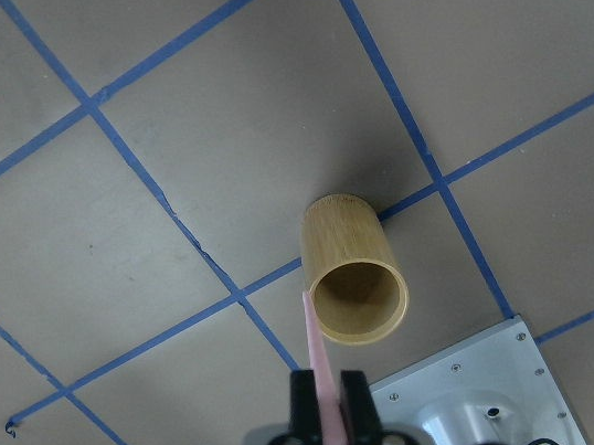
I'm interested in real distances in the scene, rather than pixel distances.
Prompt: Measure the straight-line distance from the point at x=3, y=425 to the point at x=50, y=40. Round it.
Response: 18 in

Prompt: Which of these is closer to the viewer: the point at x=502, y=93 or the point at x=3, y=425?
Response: the point at x=502, y=93

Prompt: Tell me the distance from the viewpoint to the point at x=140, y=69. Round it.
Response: 17 in

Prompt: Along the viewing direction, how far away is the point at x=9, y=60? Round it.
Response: 17 in

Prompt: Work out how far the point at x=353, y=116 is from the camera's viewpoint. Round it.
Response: 18 in

